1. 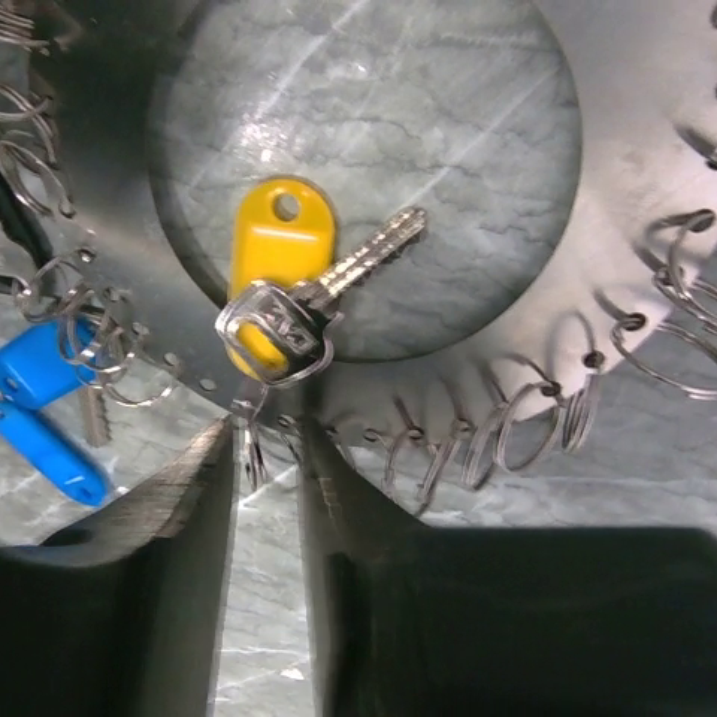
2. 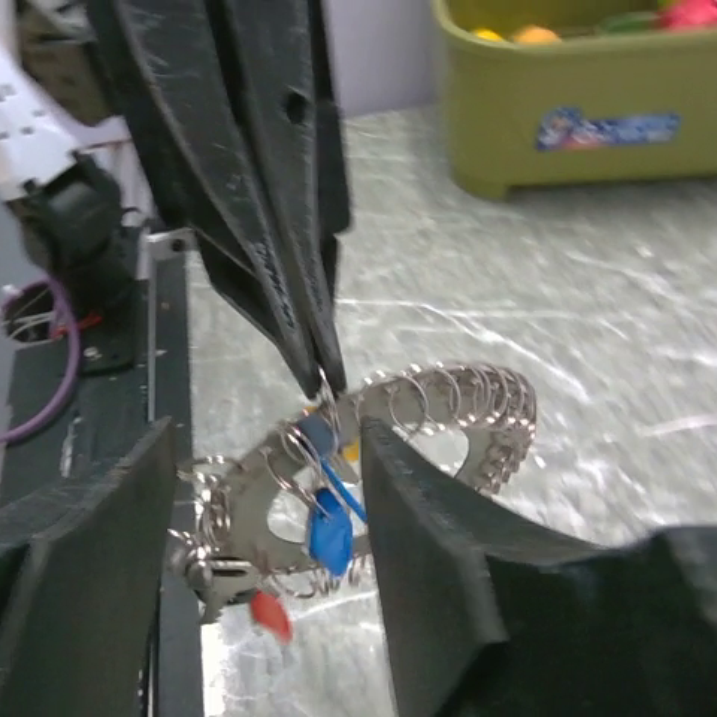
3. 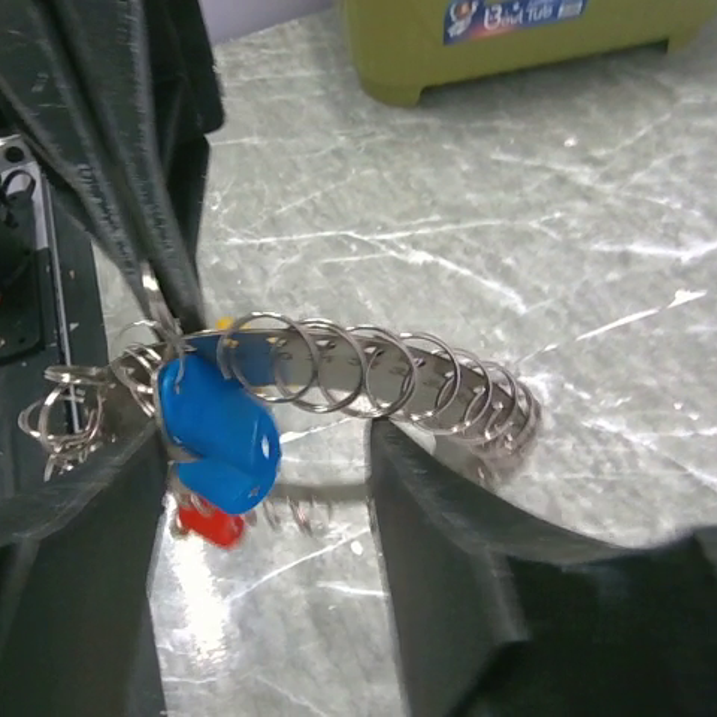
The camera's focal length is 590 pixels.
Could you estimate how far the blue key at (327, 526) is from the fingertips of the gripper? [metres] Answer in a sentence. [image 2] I estimate 0.051 m.
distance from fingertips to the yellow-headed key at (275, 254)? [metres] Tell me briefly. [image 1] Something like 0.045 m.
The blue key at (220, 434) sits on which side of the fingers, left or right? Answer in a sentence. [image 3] The answer is left.
